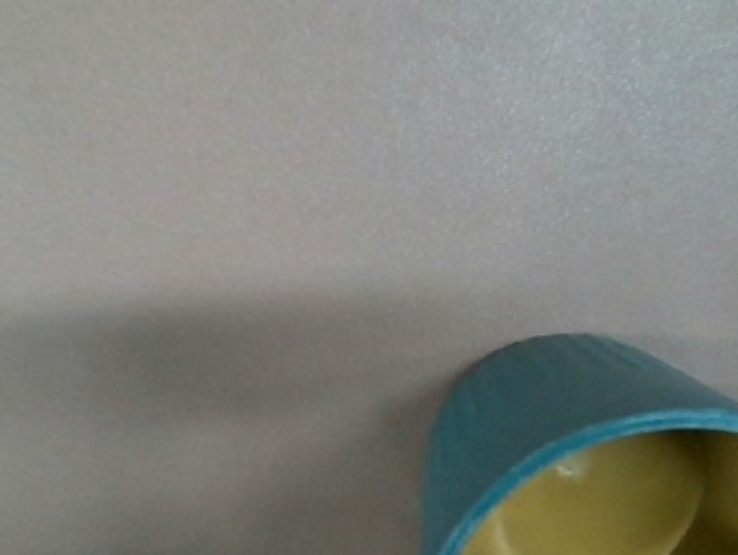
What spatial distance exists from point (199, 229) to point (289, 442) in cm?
6.0

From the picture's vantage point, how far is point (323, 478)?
0.715 feet

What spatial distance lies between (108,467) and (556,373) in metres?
0.125

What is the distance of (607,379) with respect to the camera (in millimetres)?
159

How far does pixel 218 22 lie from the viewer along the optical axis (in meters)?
0.209

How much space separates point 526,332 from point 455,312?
19 millimetres

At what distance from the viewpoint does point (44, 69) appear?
21.3 cm

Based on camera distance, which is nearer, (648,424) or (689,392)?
(648,424)

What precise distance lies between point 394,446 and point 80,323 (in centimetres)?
8.8

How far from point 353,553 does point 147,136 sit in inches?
4.77

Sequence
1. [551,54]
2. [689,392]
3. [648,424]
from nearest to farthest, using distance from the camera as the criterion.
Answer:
[648,424], [689,392], [551,54]

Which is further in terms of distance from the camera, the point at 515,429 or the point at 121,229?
the point at 121,229

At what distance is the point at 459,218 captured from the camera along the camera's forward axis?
0.210m

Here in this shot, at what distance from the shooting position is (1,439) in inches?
8.76

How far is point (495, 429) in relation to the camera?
14.9 centimetres

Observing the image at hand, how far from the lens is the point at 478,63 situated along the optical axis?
20.6 cm

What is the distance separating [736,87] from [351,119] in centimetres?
9.3

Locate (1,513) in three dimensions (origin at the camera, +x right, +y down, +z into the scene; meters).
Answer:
(-0.101, 0.065, 0.224)

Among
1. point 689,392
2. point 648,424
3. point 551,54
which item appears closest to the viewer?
point 648,424

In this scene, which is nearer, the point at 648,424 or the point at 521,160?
the point at 648,424

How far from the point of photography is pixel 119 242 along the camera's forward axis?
0.707 feet

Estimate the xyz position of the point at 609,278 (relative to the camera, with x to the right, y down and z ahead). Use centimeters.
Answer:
(6.0, 0.1, 20.9)

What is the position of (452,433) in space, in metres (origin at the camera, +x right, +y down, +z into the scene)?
(0.018, 0.034, 0.178)
